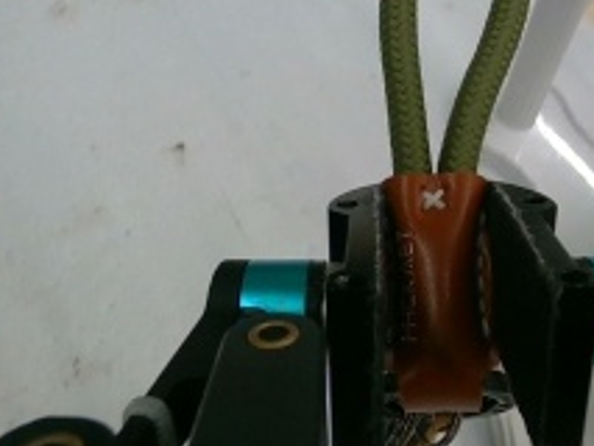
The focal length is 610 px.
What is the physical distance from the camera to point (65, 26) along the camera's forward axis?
1.192 ft

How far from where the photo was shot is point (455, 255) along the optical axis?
0.09 meters

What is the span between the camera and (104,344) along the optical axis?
0.896 feet

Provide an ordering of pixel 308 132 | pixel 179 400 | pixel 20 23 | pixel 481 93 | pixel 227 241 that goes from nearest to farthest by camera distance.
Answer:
pixel 179 400, pixel 481 93, pixel 227 241, pixel 308 132, pixel 20 23

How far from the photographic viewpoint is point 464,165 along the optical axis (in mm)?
96

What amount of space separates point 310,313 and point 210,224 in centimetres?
21.9

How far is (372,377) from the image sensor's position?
0.251 ft

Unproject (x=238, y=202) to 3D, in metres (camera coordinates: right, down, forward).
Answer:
(-0.027, -0.010, 0.301)

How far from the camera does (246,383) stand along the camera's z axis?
6.2 centimetres

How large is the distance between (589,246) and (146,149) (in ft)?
0.73

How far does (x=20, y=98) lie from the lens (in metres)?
0.34

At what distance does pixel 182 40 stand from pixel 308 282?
0.978ft

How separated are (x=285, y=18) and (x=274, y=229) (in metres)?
0.14

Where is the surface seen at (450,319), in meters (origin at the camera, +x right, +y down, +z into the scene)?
(0.023, 0.015, 0.090)

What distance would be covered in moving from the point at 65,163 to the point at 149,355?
0.11 m

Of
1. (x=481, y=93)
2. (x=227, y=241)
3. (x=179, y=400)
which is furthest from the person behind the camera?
(x=227, y=241)

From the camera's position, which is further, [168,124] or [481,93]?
[168,124]

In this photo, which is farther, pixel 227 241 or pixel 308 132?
pixel 308 132

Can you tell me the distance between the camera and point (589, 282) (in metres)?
0.07

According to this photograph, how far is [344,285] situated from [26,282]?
0.25 metres

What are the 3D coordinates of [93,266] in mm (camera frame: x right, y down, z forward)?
(-92, 20, 291)

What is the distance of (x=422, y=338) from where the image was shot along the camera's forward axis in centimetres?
9.1

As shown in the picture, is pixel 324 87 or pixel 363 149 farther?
pixel 324 87
